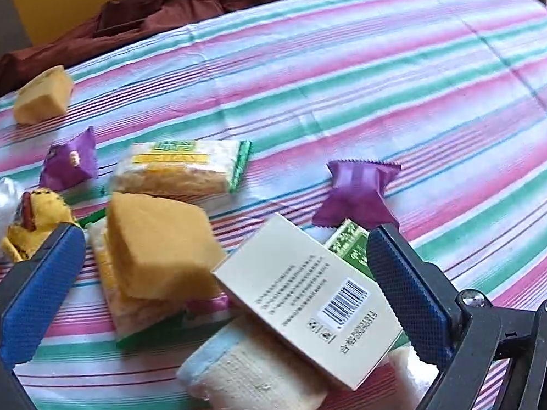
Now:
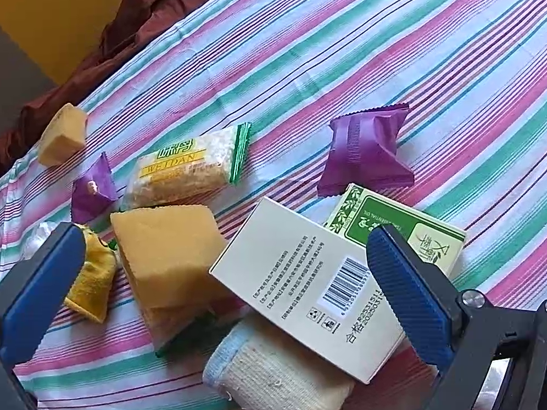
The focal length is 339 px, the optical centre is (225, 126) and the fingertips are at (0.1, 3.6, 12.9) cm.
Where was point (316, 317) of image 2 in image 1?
[314, 328]
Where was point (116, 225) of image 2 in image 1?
[116, 206]
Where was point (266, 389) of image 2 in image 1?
[253, 391]
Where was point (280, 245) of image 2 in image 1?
[288, 259]
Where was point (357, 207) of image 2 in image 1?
[351, 241]
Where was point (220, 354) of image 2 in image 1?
[204, 353]
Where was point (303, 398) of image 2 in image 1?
[289, 402]
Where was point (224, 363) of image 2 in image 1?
[207, 362]
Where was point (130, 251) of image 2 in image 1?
[130, 235]
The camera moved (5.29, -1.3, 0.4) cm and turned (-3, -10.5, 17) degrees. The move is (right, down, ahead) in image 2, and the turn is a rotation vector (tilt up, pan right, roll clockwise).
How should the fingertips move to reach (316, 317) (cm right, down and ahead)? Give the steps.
In image 1: (314, 328)
Lens distortion: too large to triangulate
Depth by eye: about 12.4 cm
Right of the camera: about 3.9 cm
Down from the camera: about 8.1 cm
Offset = (right, down, depth) - fingertips = (3.9, 8.1, 12.4) - (0.1, 3.6, 12.9) = (3.8, 4.5, -0.5) cm
Between the fingers? no
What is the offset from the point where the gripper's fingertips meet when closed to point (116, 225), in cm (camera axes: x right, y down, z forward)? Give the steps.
In image 1: (116, 206)
Lens distortion: small
Corrected for the turn = (116, 206) rotated by (3, 10.5, -17) degrees = (205, 203)
Shift in x = 205 - 116 = 89 px
Pixels from centre = 205 - 225 = -20 px
Depth = (focal length * move right - pixels from centre * move ahead) / shift = (339 * 5.29 - (-20) * 0.4) / 89 = (1793.31 - (-8)) / 89 = 1801.31 / 89 = 20.2 cm
Right of the camera: about -6.9 cm
Down from the camera: about 6.3 cm
Offset = (right, down, depth) - fingertips = (-6.9, 6.3, 20.2) - (0.1, 3.6, 12.9) = (-7.0, 2.7, 7.3) cm
Between the fingers? no
